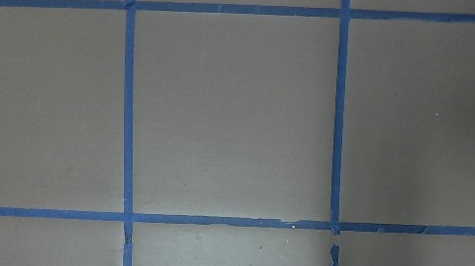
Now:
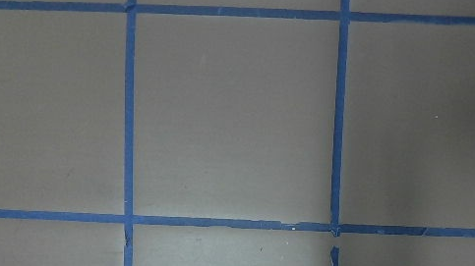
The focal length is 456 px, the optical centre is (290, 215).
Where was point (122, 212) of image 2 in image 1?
[122, 210]
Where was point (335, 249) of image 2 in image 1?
[336, 247]
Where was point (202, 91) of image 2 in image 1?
[201, 89]
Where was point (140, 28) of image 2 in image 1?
[139, 26]
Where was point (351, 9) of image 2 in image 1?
[352, 6]
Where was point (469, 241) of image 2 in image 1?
[469, 240]
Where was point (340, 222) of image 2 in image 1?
[340, 220]
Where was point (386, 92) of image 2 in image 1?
[387, 90]
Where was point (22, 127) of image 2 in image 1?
[21, 124]
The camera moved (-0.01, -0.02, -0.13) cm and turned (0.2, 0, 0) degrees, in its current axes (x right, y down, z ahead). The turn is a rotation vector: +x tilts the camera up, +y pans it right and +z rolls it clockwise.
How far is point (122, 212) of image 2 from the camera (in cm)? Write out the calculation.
Same point in image 1: (122, 210)
Lens distortion: small
Corrected for the turn = (122, 210) rotated by (-0.2, 0, 0) degrees = (122, 212)
Disparity in x = 122 - 122 = 0 px, too small to triangulate
Depth ≈ 52.8 cm
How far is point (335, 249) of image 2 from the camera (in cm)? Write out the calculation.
Same point in image 1: (336, 247)
Lens distortion: small
Corrected for the turn = (336, 247) rotated by (-0.2, 0, 0) degrees = (336, 249)
Disparity in x = 336 - 335 = 1 px, too small to triangulate
Depth ≈ 52.8 cm
